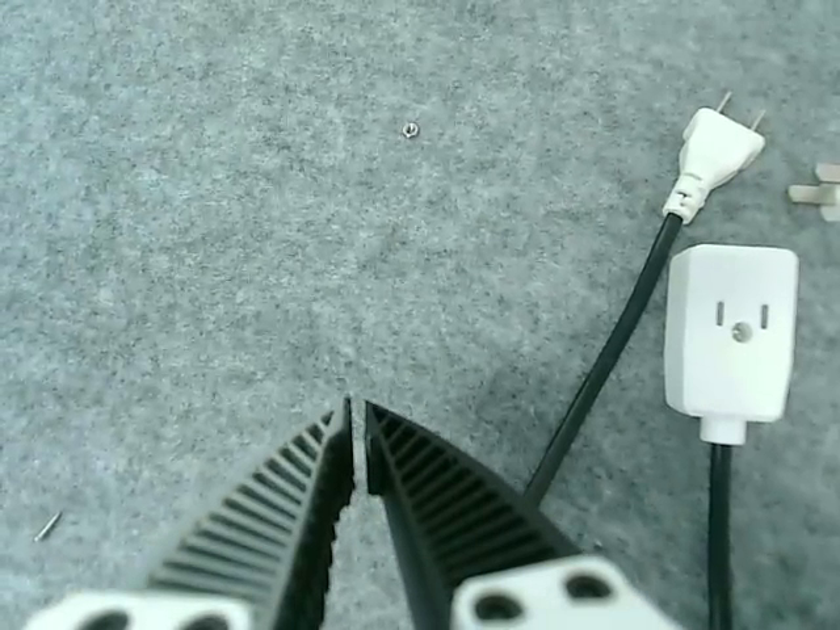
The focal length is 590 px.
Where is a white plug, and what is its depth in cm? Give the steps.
Position in the image: (730, 324)
Edge pixels: (724, 442), (734, 246)
Span in pixels = sqrt((734 - 724)**2 + (442 - 246)**2) = 196 px
True span ~ 5.6 cm
Depth = focal length * true span / span in pixels = 590 * 5.6 / 196 = 16.9 cm
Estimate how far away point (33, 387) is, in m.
0.193
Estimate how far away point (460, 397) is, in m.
0.187
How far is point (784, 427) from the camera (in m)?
0.181
